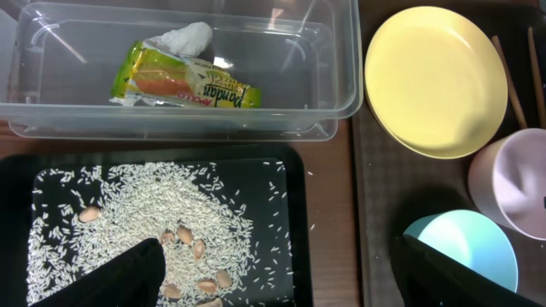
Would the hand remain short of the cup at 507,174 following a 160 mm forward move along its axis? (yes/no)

Yes.

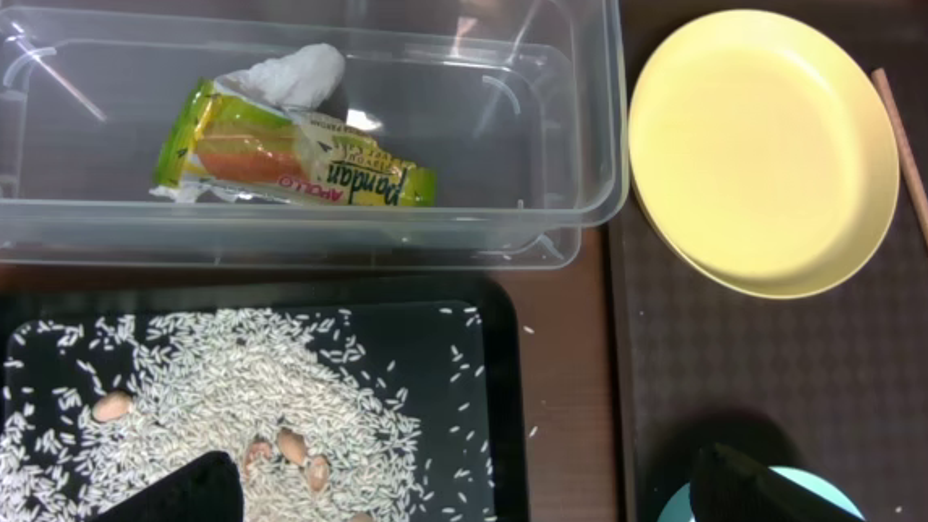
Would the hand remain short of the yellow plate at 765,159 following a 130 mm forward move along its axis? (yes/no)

Yes.

